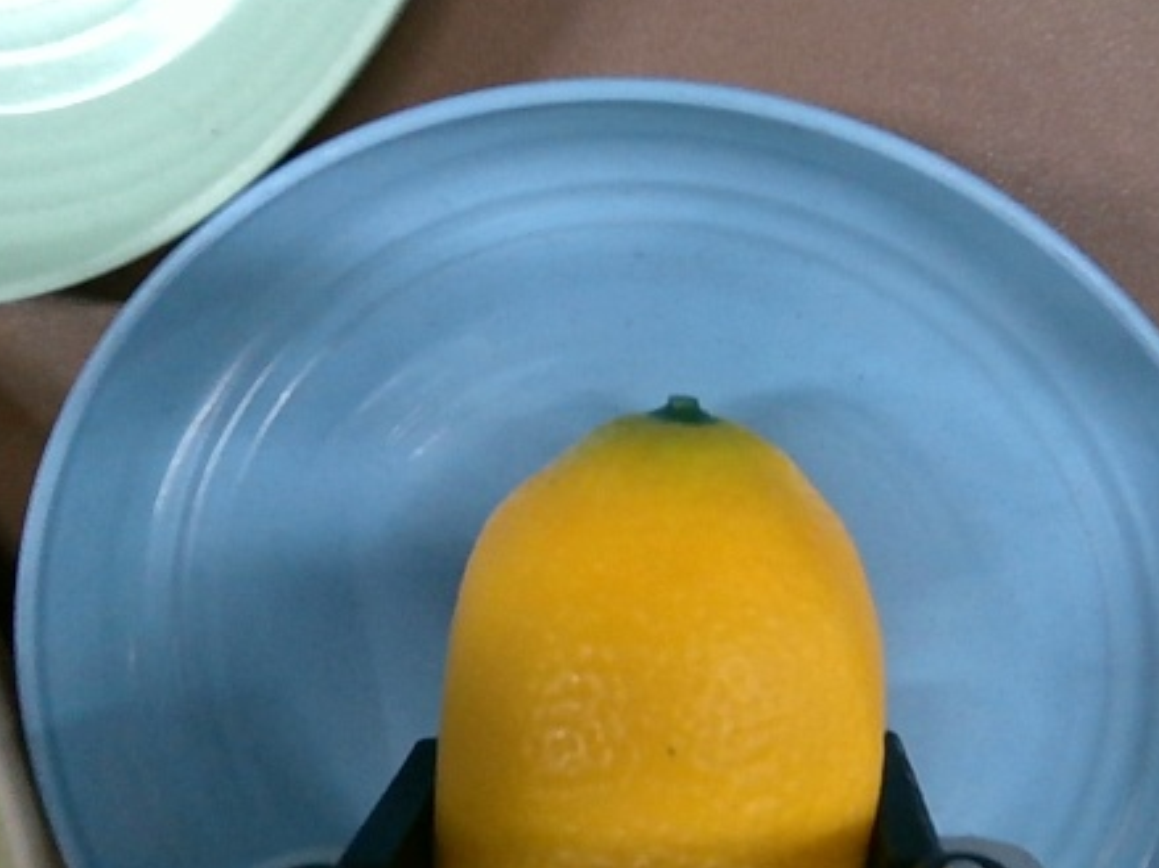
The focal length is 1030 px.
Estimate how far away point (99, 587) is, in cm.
16.5
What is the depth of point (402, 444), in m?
0.167
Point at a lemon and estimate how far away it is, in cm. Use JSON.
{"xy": [661, 745], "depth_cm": 11.6}
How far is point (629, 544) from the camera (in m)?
0.124
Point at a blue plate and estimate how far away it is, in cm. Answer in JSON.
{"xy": [487, 273], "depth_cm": 15.5}
